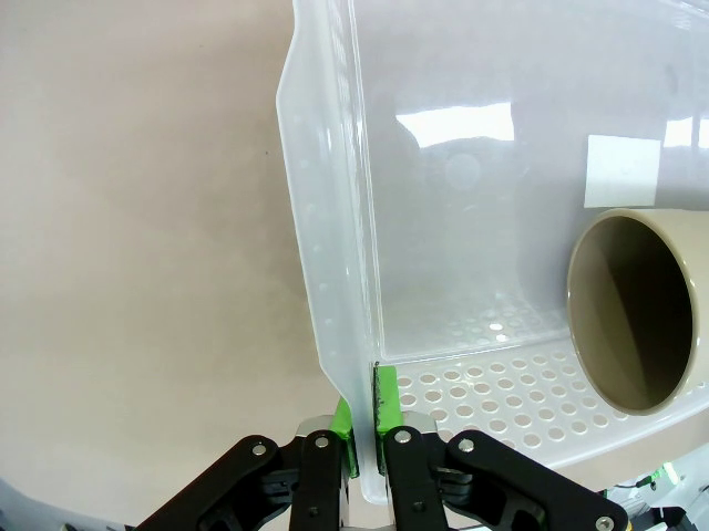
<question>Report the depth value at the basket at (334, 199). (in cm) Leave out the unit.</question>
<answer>9.0</answer>
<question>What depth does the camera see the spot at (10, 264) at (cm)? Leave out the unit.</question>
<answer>17.1</answer>
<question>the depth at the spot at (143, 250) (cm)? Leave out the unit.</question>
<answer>17.3</answer>
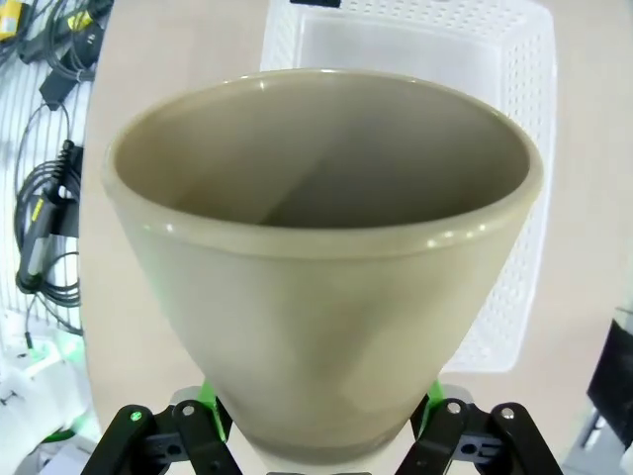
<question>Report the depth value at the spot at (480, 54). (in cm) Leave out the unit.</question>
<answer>26.7</answer>
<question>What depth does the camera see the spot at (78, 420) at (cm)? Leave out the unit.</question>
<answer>54.1</answer>
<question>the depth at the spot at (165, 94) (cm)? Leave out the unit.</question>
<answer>29.1</answer>
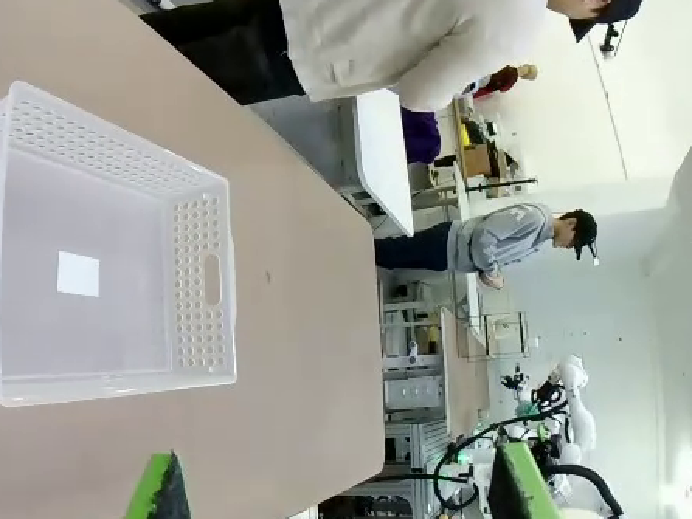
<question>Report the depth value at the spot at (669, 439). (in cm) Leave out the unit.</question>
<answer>393.1</answer>
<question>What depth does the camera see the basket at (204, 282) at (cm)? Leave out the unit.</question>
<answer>56.2</answer>
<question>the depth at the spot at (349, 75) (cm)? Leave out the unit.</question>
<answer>106.5</answer>
